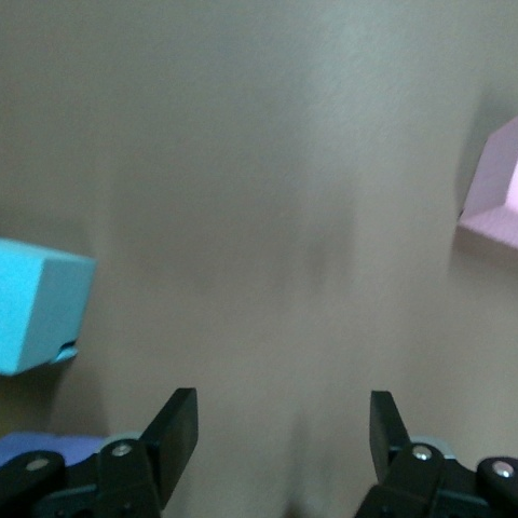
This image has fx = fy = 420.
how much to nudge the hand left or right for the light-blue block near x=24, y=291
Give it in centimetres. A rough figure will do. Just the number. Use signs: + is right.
-13
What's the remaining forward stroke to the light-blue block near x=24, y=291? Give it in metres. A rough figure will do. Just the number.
0.04
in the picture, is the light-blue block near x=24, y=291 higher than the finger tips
yes
